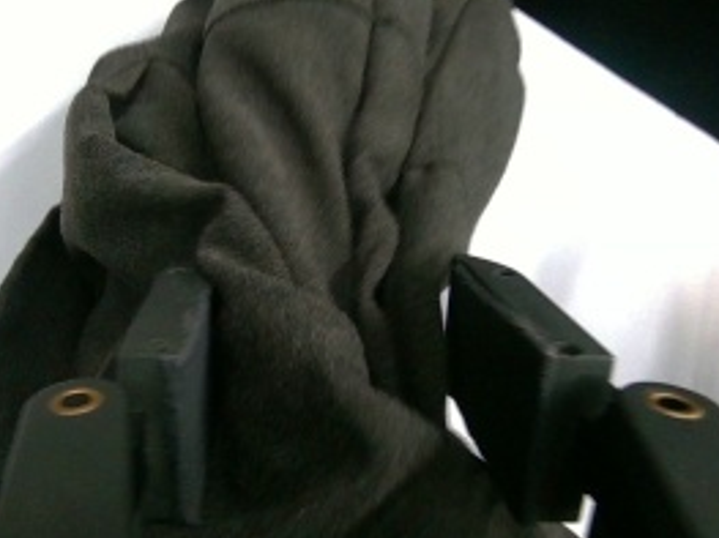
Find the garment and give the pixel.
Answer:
(307, 184)

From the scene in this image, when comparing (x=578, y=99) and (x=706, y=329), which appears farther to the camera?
(x=578, y=99)

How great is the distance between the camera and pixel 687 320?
0.314 meters

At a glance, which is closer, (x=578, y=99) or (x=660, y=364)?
(x=660, y=364)

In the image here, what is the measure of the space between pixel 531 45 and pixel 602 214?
0.111 meters

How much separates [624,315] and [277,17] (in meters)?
0.239

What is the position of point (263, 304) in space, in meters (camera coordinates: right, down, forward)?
(-0.015, 0.005, 0.089)

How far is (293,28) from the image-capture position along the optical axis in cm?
11.7

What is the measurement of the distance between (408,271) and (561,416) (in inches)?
1.53

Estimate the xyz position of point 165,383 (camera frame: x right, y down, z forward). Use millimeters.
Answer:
(-23, 14, 69)

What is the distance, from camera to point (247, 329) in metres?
0.089

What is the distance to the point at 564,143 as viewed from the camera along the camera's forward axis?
1.092 feet

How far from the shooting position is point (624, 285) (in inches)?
12.07

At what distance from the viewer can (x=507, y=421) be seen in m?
0.083

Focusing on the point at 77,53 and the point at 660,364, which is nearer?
the point at 77,53

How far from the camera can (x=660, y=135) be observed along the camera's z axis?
368 mm

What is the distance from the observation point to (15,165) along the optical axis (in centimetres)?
20.6

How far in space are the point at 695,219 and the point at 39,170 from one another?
33.3 cm
